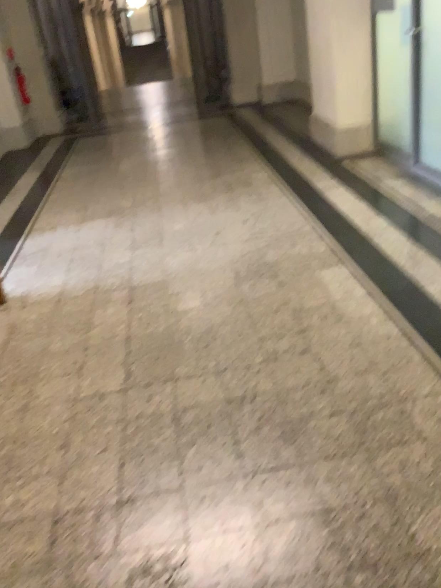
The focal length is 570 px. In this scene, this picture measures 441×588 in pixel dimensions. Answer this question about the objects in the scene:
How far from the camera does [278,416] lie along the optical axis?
2113 millimetres

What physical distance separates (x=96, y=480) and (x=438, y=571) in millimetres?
1079

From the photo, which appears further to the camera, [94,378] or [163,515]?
[94,378]

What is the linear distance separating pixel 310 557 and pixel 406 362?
3.25ft

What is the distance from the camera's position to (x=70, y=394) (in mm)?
2410

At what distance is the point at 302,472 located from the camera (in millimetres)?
1847

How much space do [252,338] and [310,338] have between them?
268mm

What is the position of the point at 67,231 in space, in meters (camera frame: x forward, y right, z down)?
(4.28, -1.14, -0.47)

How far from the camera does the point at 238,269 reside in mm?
3314

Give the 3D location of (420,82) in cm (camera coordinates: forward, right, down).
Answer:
(398, 142, -150)

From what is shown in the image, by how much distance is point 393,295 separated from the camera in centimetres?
279

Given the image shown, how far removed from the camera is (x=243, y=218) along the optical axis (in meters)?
4.07

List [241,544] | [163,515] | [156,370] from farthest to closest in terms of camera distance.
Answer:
[156,370] → [163,515] → [241,544]

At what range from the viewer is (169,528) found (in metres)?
1.72

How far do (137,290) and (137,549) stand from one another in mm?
1758

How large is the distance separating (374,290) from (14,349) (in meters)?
1.81

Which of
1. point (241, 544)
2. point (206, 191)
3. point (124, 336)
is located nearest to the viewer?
point (241, 544)

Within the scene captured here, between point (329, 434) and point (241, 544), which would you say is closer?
point (241, 544)

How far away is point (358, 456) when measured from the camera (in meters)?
1.87

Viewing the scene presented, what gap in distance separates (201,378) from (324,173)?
3005 millimetres

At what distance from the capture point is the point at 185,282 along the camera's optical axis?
10.7 ft

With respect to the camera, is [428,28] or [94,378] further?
[428,28]

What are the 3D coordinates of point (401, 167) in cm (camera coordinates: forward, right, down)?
(463, 149, -104)
